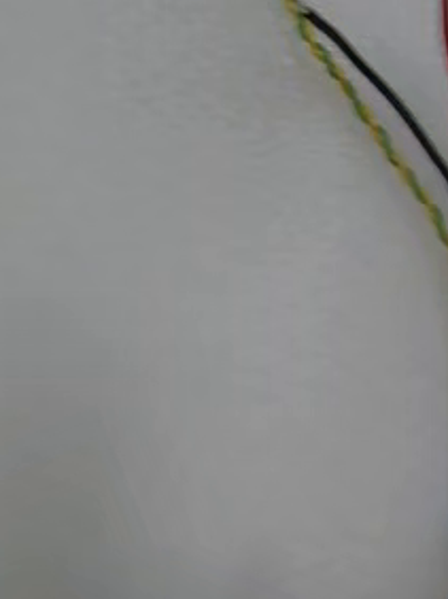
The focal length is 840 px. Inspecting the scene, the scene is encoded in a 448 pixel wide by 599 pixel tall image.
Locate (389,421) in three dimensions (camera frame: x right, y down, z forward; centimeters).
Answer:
(3.3, 2.4, 17.0)

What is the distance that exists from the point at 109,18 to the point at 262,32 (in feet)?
0.094

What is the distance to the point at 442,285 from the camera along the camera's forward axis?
16.4cm

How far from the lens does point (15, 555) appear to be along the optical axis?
178mm

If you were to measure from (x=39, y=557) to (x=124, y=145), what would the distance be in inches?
3.49

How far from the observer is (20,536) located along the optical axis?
0.177 meters

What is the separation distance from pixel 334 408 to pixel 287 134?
0.055 metres

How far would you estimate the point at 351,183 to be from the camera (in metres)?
0.159

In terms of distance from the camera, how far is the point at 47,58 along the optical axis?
155mm

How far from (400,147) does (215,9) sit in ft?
0.140

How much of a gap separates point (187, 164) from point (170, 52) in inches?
0.83

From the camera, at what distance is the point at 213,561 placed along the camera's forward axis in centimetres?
17.8

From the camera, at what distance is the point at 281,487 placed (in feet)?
0.569

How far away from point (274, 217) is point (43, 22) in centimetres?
5.7

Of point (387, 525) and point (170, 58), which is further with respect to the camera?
point (387, 525)

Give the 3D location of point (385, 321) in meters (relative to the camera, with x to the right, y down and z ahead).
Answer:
(0.031, 0.004, 0.165)

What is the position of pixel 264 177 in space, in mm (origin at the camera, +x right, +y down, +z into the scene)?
(8, -23, 159)

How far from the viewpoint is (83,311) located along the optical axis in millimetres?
166

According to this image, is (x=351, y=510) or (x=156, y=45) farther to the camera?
(x=351, y=510)

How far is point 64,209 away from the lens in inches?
6.36
